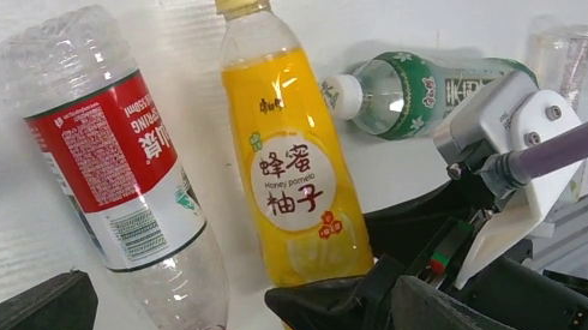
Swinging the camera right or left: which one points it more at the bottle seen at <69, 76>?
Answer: Left.
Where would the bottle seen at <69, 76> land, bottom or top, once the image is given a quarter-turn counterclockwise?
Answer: Bottom.
